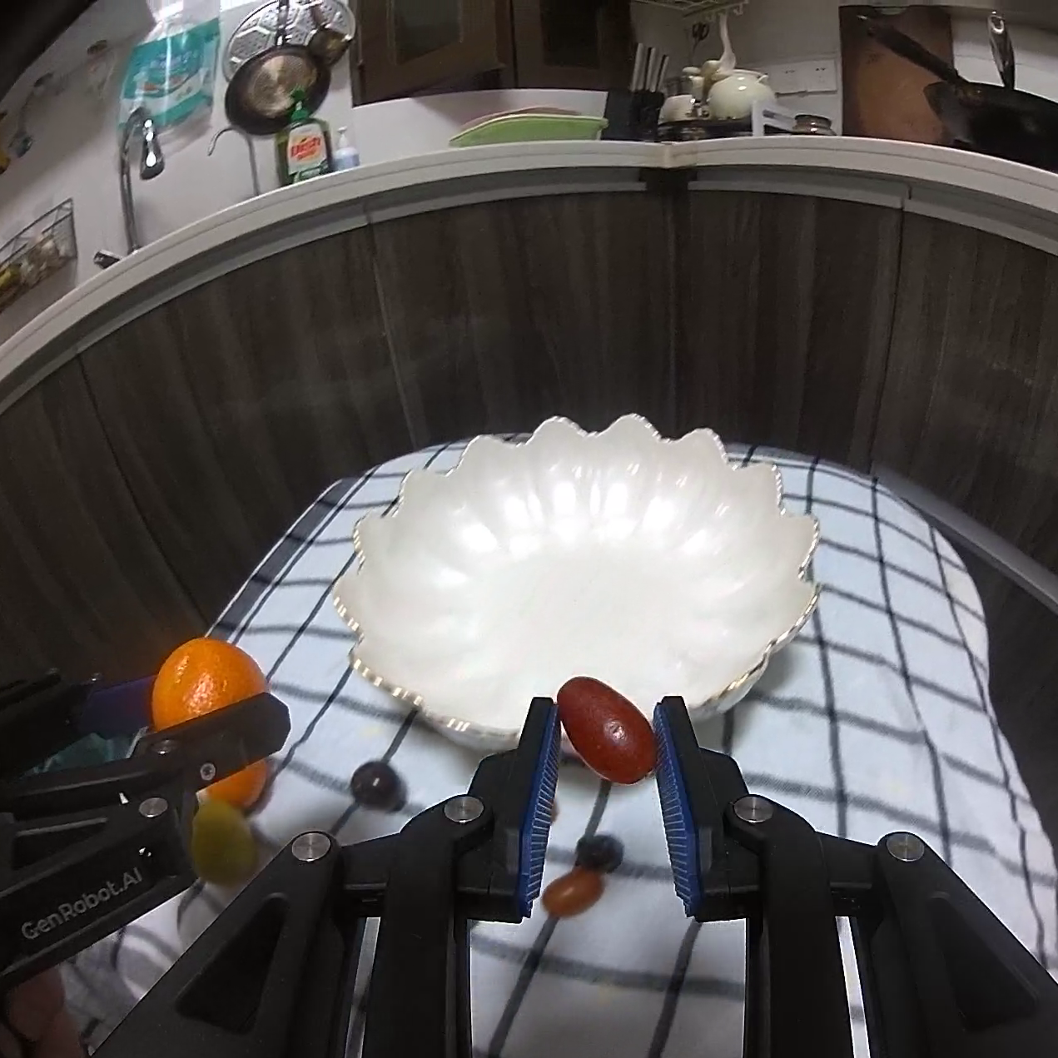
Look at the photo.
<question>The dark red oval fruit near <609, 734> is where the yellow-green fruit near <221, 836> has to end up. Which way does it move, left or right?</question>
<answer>right</answer>
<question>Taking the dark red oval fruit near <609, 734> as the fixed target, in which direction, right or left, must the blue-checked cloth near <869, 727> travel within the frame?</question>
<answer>left</answer>
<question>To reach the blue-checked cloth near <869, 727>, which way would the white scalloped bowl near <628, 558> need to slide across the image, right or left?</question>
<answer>right</answer>
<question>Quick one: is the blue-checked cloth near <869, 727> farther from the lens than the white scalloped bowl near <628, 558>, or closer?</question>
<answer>closer</answer>
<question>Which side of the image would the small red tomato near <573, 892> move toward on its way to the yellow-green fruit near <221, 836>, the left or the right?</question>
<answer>left</answer>
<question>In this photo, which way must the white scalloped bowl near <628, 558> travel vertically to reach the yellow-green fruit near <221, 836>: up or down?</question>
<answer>down</answer>
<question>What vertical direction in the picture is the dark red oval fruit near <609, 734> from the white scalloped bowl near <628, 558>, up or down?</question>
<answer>down</answer>
